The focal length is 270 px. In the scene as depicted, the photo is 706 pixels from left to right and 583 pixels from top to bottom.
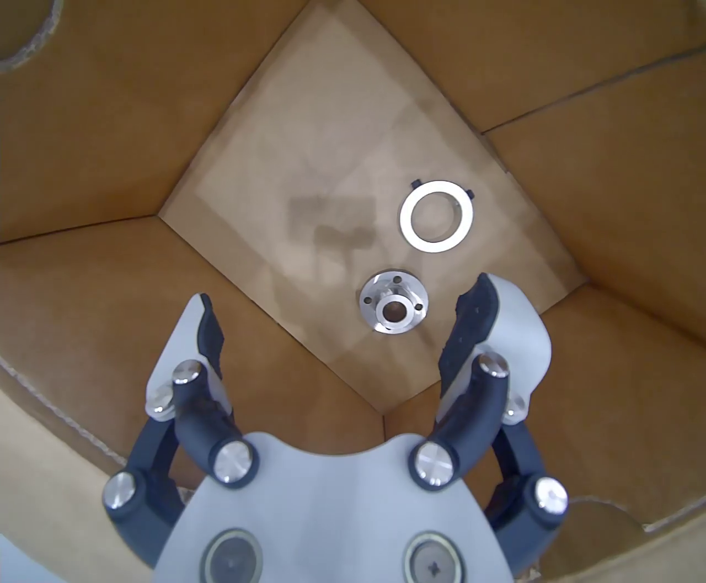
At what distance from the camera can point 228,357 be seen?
176 mm

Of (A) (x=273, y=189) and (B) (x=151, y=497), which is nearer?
(B) (x=151, y=497)

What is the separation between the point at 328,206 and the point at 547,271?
0.185m

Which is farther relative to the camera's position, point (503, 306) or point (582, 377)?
point (582, 377)

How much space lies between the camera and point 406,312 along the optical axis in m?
0.213

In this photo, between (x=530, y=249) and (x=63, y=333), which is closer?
(x=63, y=333)

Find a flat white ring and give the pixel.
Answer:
[435,216]

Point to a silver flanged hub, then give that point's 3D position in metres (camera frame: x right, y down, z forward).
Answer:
(393, 309), at (0.042, 0.024, 0.215)

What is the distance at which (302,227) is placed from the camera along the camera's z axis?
210mm

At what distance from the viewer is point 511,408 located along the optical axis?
0.074m

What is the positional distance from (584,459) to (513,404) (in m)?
0.114

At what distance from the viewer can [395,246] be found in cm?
20.8

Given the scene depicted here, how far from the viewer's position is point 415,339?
236 mm

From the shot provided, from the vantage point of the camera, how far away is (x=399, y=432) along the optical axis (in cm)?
23.9

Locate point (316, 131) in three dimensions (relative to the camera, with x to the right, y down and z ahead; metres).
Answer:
(-0.018, -0.107, 0.185)

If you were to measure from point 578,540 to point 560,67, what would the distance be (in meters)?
0.217

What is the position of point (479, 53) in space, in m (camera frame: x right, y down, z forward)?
(0.073, -0.120, 0.127)

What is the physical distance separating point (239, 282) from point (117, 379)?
12.3cm

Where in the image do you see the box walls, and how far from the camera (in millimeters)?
[98, 137], 116 millimeters

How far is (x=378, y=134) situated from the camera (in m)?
0.181
